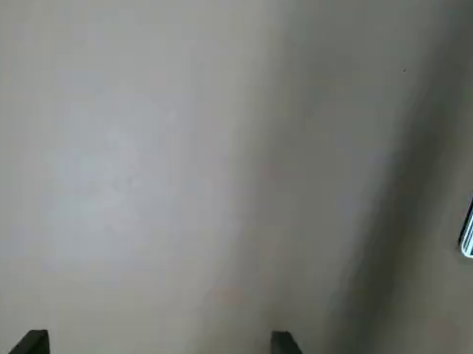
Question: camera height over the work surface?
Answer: 59.2 cm

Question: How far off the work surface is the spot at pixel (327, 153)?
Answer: 0.0 cm

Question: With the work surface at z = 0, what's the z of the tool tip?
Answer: 45.6 cm

